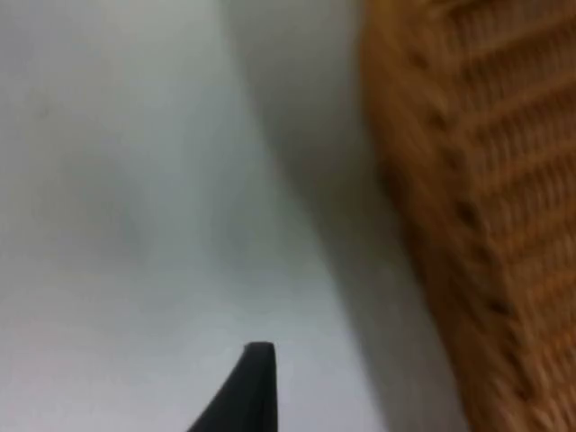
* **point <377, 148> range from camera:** 19.2 cm.
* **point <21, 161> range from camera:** 15.7 cm.
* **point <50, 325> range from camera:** 16.0 cm.
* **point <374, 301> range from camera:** 20.0 cm.
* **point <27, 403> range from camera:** 15.8 cm.
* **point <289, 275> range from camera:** 18.7 cm.
